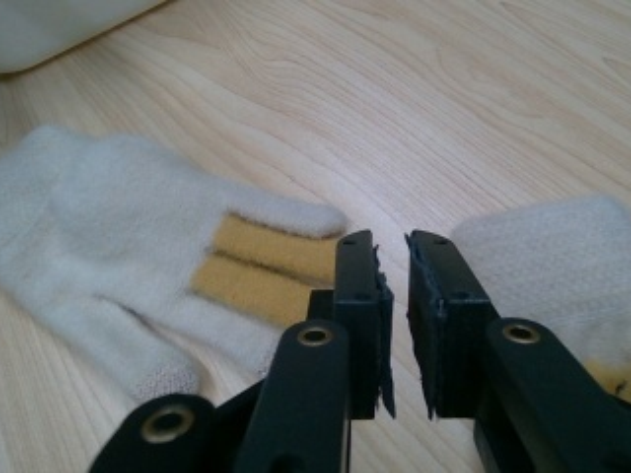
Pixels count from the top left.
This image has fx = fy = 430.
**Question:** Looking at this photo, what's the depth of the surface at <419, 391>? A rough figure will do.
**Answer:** 153 mm

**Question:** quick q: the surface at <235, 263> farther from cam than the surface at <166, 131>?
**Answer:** No

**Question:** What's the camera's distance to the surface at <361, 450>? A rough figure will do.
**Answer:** 146 mm

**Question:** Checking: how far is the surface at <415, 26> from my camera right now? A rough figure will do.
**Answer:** 258 mm

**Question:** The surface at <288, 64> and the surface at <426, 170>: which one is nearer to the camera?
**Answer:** The surface at <426, 170>

